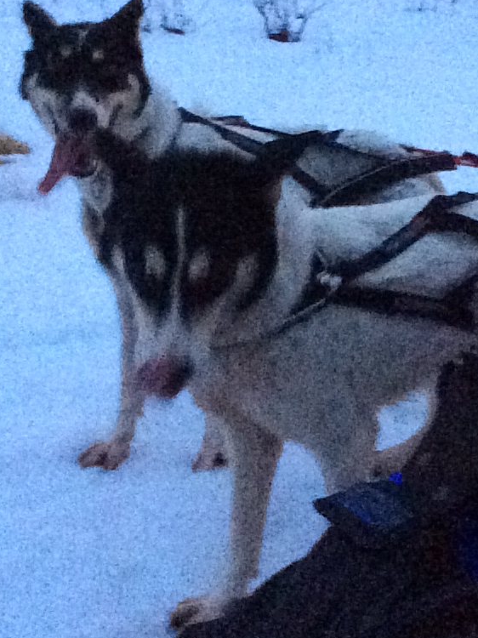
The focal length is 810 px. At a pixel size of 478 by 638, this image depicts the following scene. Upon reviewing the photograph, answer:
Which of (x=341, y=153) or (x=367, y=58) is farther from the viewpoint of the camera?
(x=367, y=58)

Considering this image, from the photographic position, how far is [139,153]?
1596 millimetres

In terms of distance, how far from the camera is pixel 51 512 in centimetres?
230

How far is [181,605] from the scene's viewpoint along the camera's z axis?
1.90 m

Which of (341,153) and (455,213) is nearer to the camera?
(455,213)

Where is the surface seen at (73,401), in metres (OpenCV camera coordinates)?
(-0.57, 0.28, 2.88)

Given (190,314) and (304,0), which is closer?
(190,314)

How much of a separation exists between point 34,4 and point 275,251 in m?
1.10

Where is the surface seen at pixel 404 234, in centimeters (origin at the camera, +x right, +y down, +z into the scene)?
(35, -18, 169)

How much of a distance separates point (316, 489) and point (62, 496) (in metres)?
0.72

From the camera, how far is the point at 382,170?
2060mm

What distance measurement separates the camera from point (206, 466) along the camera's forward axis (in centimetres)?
252

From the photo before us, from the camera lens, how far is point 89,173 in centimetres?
182

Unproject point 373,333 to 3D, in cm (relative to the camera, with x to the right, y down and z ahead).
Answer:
(27, 3, 162)

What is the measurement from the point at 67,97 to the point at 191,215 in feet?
2.17

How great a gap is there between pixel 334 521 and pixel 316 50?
707 centimetres

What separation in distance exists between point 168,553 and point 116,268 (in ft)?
2.99

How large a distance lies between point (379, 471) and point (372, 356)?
65 centimetres

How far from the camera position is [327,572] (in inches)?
41.8

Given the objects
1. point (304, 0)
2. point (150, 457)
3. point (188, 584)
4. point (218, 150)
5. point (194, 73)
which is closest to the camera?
point (218, 150)

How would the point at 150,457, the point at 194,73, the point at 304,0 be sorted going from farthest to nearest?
the point at 304,0 > the point at 194,73 > the point at 150,457

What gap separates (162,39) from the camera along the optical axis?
735 centimetres

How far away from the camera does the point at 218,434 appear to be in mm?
2510
